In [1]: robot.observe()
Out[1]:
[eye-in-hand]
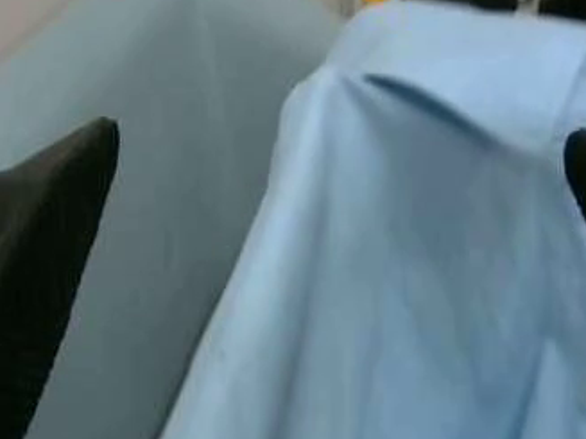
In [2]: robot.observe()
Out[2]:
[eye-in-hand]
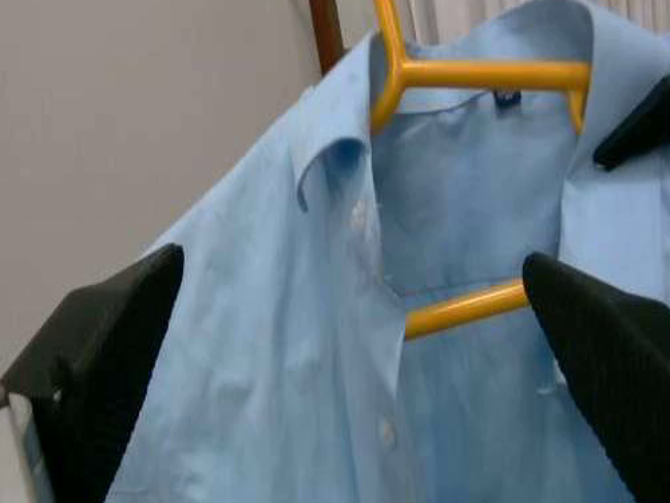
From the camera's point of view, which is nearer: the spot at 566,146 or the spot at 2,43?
The spot at 566,146
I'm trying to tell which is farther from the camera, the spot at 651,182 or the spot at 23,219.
The spot at 23,219
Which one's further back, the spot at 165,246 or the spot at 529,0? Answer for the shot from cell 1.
The spot at 165,246
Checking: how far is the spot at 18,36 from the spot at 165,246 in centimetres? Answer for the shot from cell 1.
25.6cm
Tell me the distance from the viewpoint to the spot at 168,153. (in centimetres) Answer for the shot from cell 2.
64.5cm
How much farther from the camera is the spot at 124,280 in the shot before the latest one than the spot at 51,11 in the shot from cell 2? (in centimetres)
13.7cm
